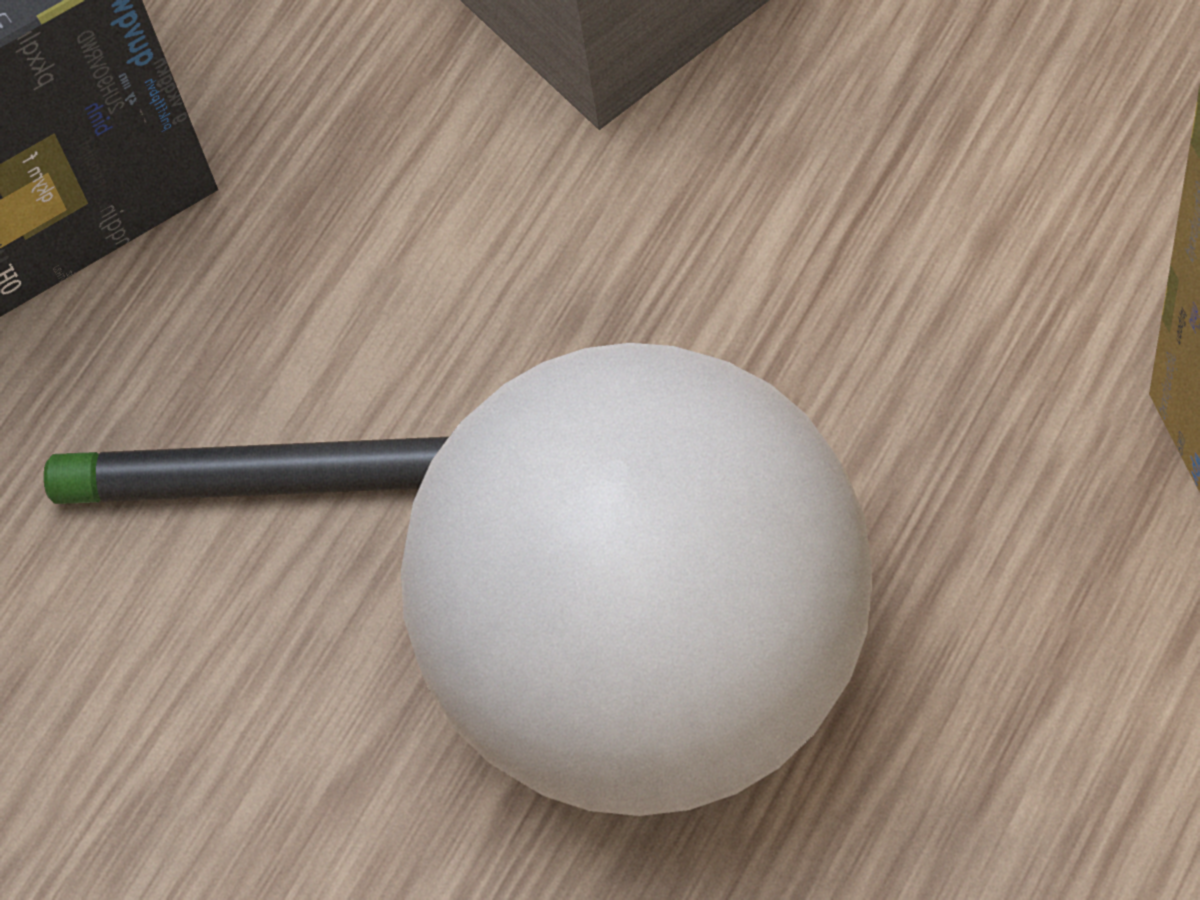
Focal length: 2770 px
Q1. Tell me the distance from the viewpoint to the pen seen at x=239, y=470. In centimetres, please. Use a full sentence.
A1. The depth at the pen seen at x=239, y=470 is 47.0 centimeters.

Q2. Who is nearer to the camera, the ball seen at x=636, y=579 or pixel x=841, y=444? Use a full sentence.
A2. In this photo, of the ball seen at x=636, y=579 and pixel x=841, y=444, the one closer to the camera is the ball seen at x=636, y=579.

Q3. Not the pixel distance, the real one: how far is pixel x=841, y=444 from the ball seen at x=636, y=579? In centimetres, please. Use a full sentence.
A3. The actual distance between pixel x=841, y=444 and the ball seen at x=636, y=579 is close to 9.3 centimeters.

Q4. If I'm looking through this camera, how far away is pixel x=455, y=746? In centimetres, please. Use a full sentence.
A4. From the lens, pixel x=455, y=746 is about 45.2 centimeters away.

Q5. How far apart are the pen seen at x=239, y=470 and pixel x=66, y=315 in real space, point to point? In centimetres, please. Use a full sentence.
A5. The direct distance between the pen seen at x=239, y=470 and pixel x=66, y=315 works out to 5.2 centimeters.

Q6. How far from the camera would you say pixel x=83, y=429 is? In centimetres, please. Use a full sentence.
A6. The depth of pixel x=83, y=429 is 48.7 centimeters.

